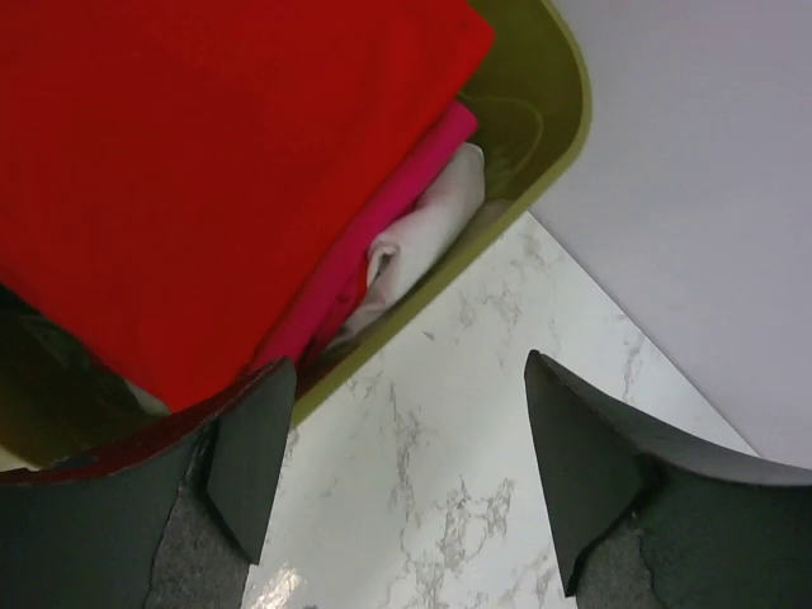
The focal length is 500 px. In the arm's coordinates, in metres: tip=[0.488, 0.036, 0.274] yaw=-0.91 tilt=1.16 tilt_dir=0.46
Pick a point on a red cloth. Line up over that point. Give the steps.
Red cloth: at (193, 145)
Where the gripper would land: (332, 388)
Gap right in the image ≈ -0.068 m
Gap up in the image ≈ 0.105 m
Image right, in the arm's axes = (cos(yaw), sin(yaw)) = (cos(-0.91), sin(-0.91)) = (0.614, -0.790)
Image up, in the arm's axes = (-sin(yaw), cos(yaw)) = (0.790, 0.614)
Move = gap right × image right + gap up × image up = -0.068 × (0.614, -0.790) + 0.105 × (0.790, 0.614) = (0.041, 0.118) m
New position = tip + move = (0.488, 0.036) + (0.041, 0.118) = (0.529, 0.154) m
Distance to move = √(0.041² + 0.118²) = 0.125 m
Lined up before moving (within 0.02 m)? 0.125 ≥ 0.02, so no
